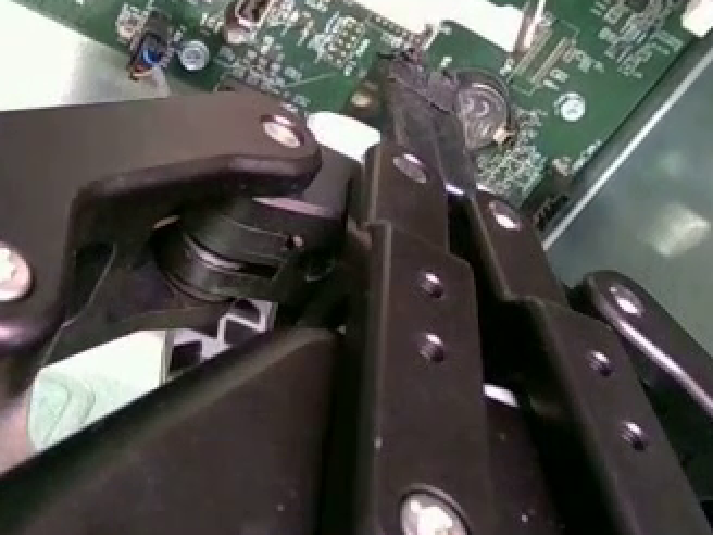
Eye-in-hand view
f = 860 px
Q: Let me know the depth of the point at (227, 488). Use a full sentence.
A: The point at (227, 488) has a depth from the camera of 7.0 cm.
Q: i need the depth for the point at (159, 181)
Use a full sentence.
A: The distance between the camera and the point at (159, 181) comes out to 9.7 cm.
Q: The point at (577, 16) — depth? Use a full sentence.
A: The distance from the camera to the point at (577, 16) is 21.4 cm.
Q: Estimate, in the real 3D scene, the distance from the point at (664, 514) to the point at (159, 181). Use a full sentence.
A: The 3D distance between the point at (664, 514) and the point at (159, 181) comes to 6.2 cm.
